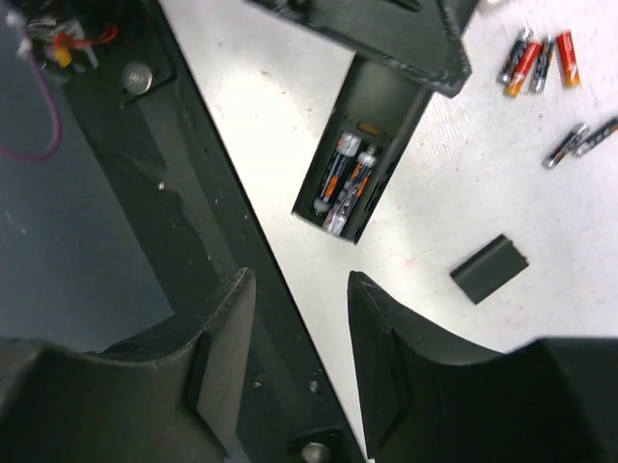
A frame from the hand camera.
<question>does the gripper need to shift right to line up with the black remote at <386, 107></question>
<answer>Yes.</answer>
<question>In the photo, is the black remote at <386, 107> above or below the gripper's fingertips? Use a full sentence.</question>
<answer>The black remote at <386, 107> appears above the gripper's fingertips in the photo.</answer>
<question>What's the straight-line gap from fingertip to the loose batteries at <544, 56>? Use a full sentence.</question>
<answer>The gap between the jaw tips and the loose batteries at <544, 56> is about 29.7 cm.</answer>
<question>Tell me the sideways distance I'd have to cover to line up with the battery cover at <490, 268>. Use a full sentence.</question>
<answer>For the fingers to line up with the battery cover at <490, 268>, the hand should shift 17.3 cm to the right.</answer>
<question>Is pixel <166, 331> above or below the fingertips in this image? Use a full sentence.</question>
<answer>Pixel <166, 331> appears below the fingertips in the image.</answer>
